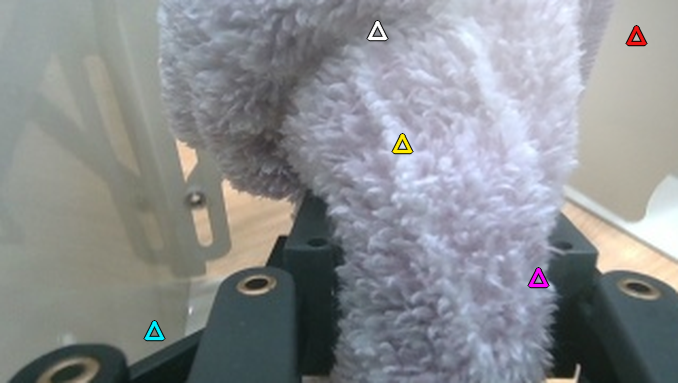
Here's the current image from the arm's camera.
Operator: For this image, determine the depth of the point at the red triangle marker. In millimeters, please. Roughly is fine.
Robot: Approx. 203mm
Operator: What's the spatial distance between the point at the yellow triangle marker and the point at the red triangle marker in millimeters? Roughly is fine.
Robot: Approx. 194mm
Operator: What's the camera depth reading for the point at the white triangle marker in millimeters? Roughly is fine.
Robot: Approx. 78mm
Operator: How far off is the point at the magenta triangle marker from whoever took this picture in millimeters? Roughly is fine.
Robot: Approx. 72mm
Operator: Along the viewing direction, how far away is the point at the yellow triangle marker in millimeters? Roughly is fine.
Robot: Approx. 73mm
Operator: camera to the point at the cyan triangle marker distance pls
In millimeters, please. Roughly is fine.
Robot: Approx. 211mm
